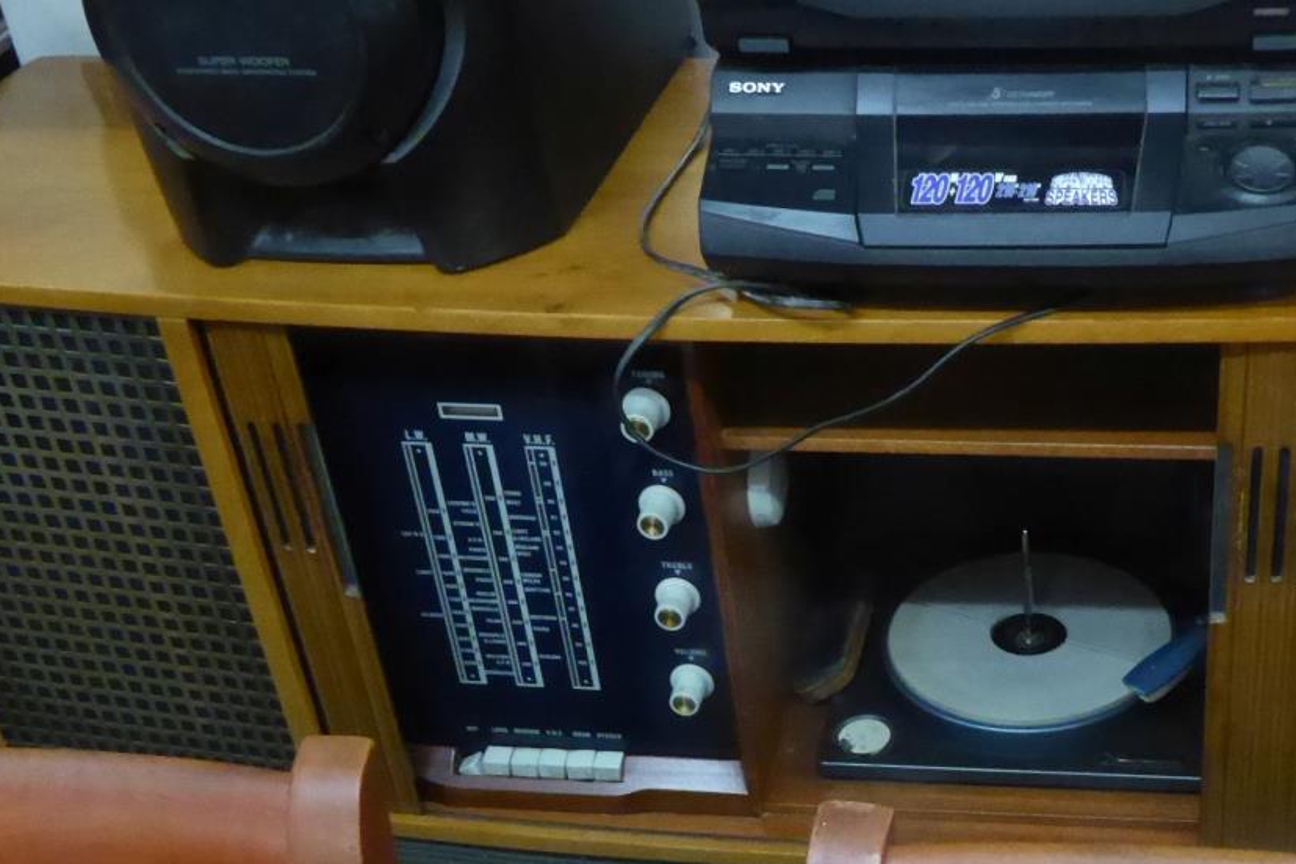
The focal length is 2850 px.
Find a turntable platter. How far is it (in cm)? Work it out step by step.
Position in the image: (1026, 647)
Edge pixels: (889, 653), (1173, 630)
Size in the image = sqrt((1173 - 889)**2 + (653 - 630)**2) = 285 px
True size ~ 24.3 cm
Distance = focal length * true size / size in the image = 2850 * 24.3 / 285 = 243.0 cm
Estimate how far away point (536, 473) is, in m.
2.121
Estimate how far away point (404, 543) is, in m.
2.179
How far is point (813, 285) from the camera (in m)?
1.994
